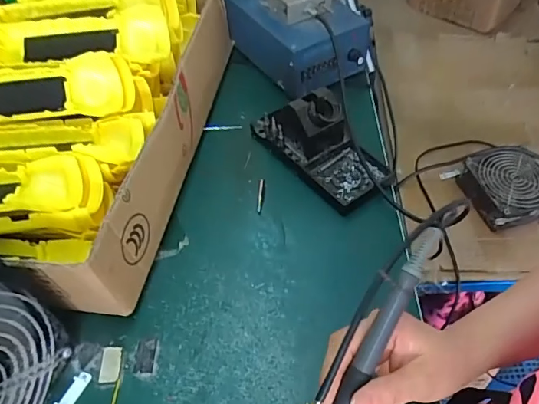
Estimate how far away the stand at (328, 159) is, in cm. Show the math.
Endpoints: (288, 103), (359, 206)
Physical size ≈ 13.0 cm
Apparent size = √((359 − 288)² + (206 − 103)²) = 125 px
Focal length ≈ 470 px
Distance from the camera = focal length × physical size / apparent size = 470 × 13.0 / 125 = 48.9 cm
